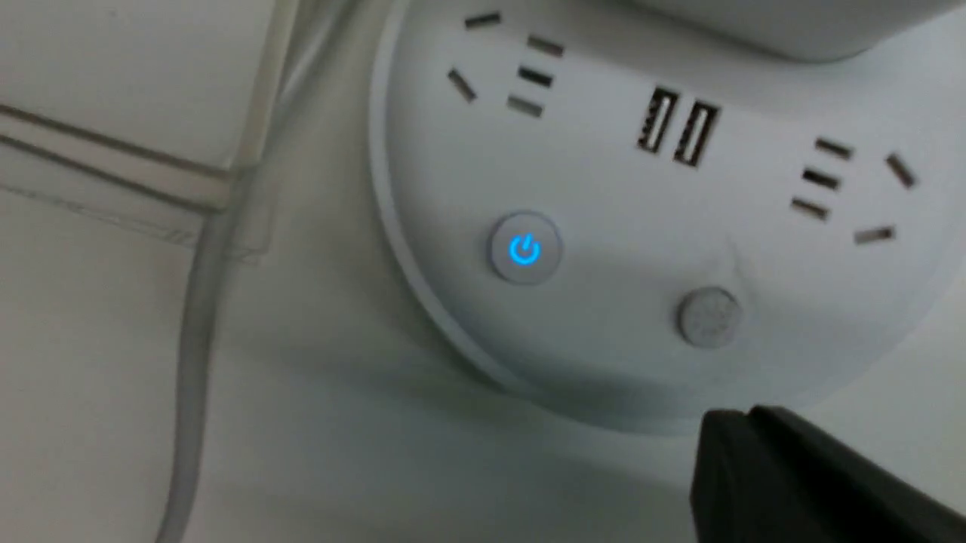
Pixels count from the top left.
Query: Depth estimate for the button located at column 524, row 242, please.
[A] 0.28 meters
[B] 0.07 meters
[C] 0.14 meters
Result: [C]
